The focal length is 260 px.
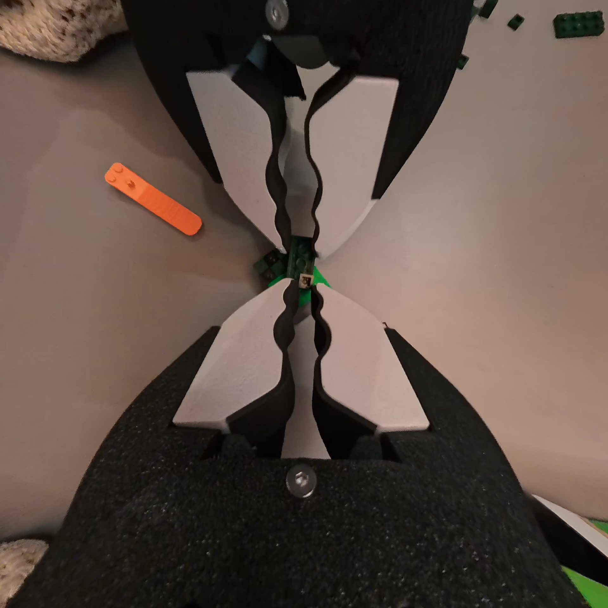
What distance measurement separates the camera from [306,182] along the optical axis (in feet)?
0.608

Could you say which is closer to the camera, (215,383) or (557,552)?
(215,383)

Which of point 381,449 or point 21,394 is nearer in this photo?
point 381,449

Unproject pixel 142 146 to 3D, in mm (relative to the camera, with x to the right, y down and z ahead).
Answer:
(-120, -117, 189)

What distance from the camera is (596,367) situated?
17.1 cm

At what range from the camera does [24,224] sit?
185mm

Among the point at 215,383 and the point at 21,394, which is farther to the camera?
the point at 21,394

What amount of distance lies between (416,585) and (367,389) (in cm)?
3.8

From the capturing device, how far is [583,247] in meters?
0.178

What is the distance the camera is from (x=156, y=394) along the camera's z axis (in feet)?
0.229

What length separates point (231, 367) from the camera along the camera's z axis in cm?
7.8

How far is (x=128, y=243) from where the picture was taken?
183mm

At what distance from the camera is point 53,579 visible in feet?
0.134

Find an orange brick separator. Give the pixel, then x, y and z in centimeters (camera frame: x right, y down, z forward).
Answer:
(153, 199), at (-10.6, -7.3, 17.9)

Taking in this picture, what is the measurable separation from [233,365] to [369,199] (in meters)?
0.084

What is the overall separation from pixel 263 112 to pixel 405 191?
0.429 ft

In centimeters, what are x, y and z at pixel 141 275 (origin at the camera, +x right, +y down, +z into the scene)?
(-11.5, -2.0, 18.1)
